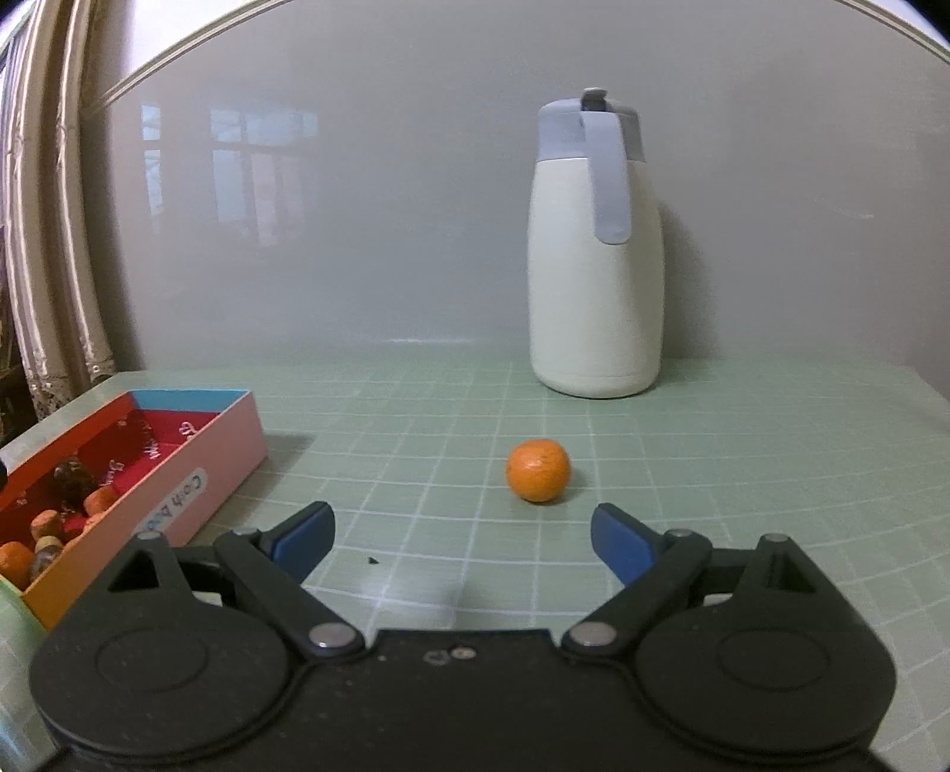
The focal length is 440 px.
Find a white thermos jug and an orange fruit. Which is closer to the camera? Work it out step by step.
White thermos jug: pixel (575, 293), depth ~ 34.3 cm
Orange fruit: pixel (539, 465), depth ~ 24.2 cm
Comparison: 24.2 < 34.3
Closer: orange fruit
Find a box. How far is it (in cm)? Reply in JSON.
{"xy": [149, 438], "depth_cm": 35.2}
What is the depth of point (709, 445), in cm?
29.1
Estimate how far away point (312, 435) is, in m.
0.359
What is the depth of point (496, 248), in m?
0.462
